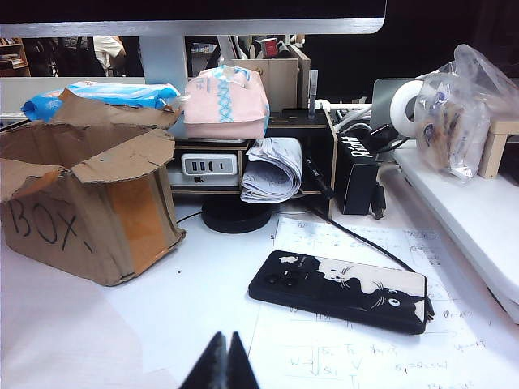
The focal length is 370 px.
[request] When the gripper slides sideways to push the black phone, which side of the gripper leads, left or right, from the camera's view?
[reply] right
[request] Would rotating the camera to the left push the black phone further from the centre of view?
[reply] yes
